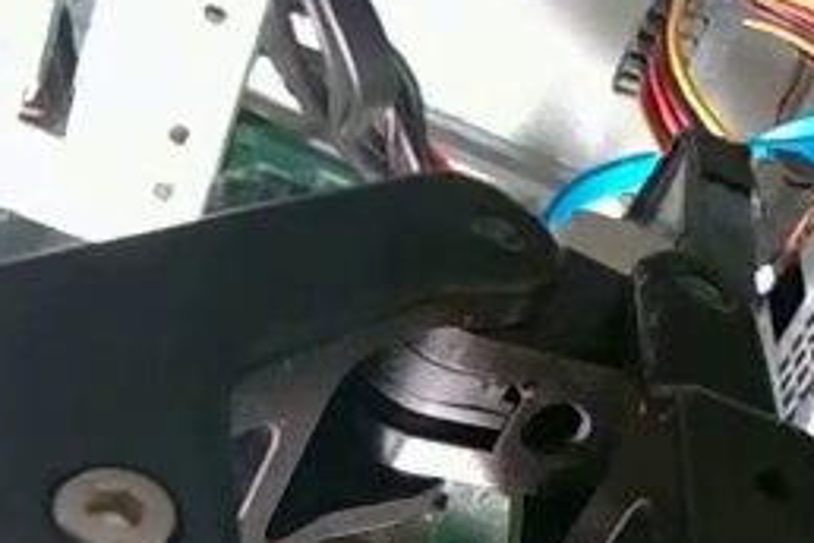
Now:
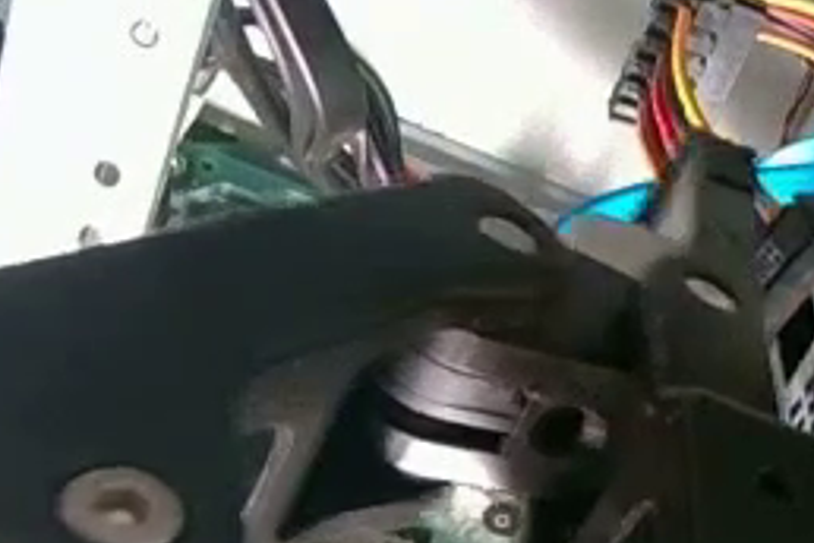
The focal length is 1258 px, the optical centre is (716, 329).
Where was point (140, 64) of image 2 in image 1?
[210, 39]
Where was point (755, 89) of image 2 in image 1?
[747, 72]
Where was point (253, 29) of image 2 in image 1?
[299, 16]
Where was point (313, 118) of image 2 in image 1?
[350, 94]
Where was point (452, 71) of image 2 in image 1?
[471, 59]
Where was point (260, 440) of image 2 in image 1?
on the gripper
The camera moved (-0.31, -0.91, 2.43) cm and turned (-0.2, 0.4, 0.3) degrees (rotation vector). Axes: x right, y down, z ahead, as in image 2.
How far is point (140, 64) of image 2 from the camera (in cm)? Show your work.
Match in image 1: (210, 39)
Lens distortion: small
Without the rotation = (210, 39) rotated by (0.2, -0.4, -0.3) degrees = (198, 36)
Disparity in x = 198 - 140 = 58 px
Pixels from centre = 198 - 716 = -518 px
Depth = (focal length * move right - pixels from centre * move ahead) / disparity = (1258 * (-0.31) - (-518) * 2.43) / 58 = (-389.98 - (-1258.74)) / 58 = 868.76 / 58 = 15.0 cm
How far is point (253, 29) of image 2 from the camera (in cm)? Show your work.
Match in image 1: (299, 16)
Lens distortion: small
Without the rotation = (299, 16) rotated by (0.2, -0.4, -0.3) degrees = (287, 13)
Disparity in x = 287 - 253 = 34 px
Pixels from centre = 287 - 716 = -429 px
Depth = (focal length * move right - pixels from centre * move ahead) / disparity = (1258 * (-0.31) - (-429) * 2.43) / 34 = (-389.98 - (-1042.47)) / 34 = 652.49 / 34 = 19.2 cm
